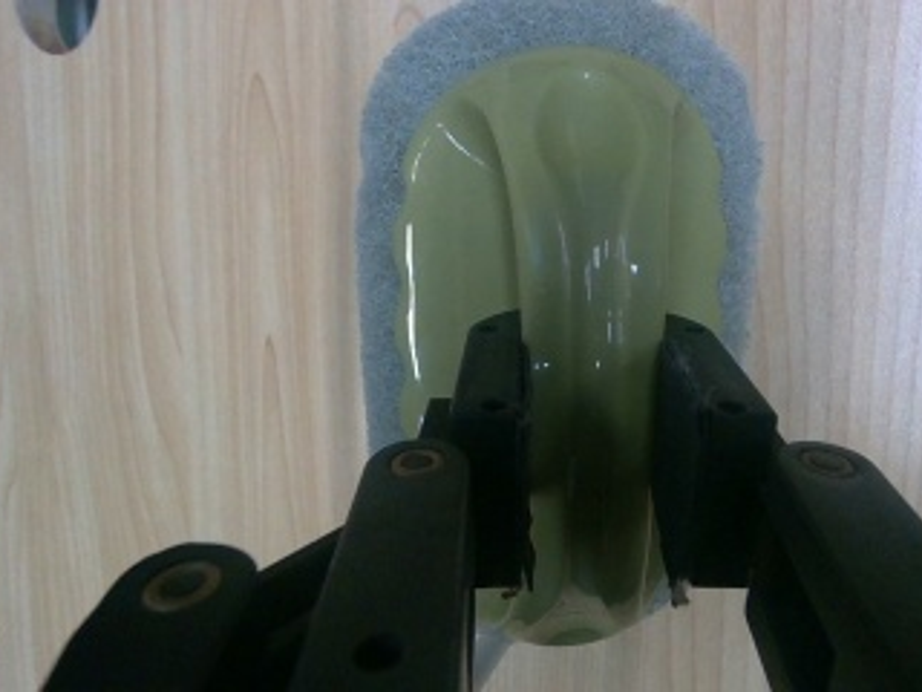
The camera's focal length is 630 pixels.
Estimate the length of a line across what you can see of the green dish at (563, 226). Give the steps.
Real span ≈ 10.0 cm
Opposite edges: (560, 50), (560, 644)
Apparent span = 644 - 50 = 594 px
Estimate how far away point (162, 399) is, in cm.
26.3
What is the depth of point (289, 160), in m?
0.226
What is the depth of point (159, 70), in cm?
24.0
